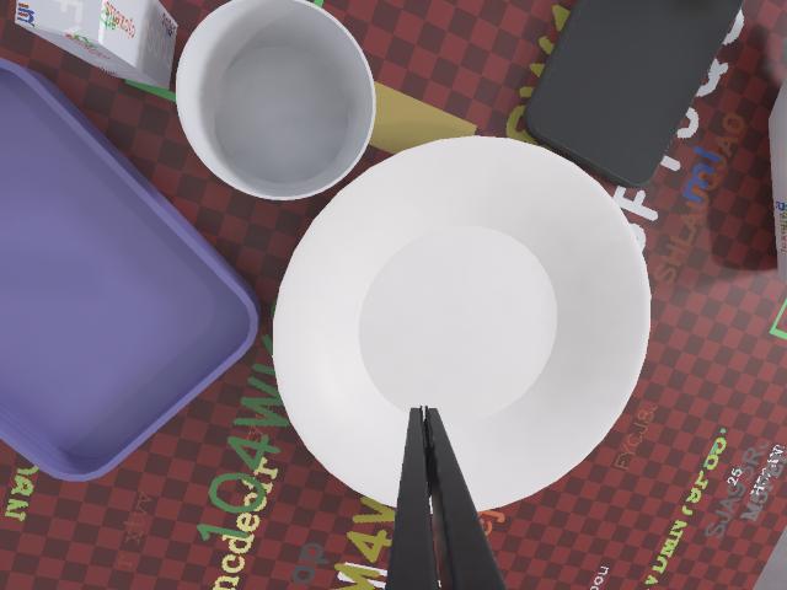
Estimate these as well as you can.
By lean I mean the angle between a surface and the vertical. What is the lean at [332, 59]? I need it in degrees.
4
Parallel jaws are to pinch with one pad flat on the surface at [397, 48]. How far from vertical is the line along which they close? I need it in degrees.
0
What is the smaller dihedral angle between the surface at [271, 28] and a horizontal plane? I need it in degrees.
86
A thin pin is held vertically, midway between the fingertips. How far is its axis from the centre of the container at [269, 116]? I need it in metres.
0.097
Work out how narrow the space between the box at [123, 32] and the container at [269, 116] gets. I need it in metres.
0.013
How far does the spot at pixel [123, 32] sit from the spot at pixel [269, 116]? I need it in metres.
0.069
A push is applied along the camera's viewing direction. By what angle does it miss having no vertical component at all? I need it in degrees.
74
